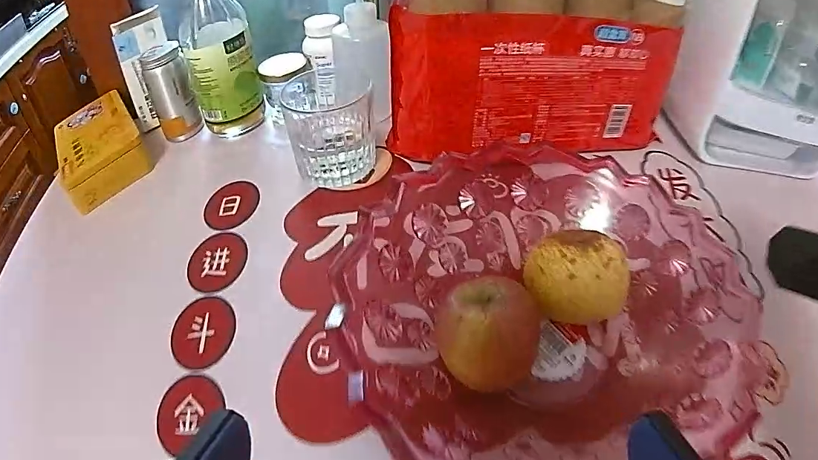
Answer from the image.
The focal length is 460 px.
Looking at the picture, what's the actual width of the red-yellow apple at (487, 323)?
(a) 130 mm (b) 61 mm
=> (b)
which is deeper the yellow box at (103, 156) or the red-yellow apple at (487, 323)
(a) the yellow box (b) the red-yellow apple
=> (a)
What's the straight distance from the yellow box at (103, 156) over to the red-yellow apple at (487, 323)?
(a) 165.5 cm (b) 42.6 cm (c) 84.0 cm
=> (b)
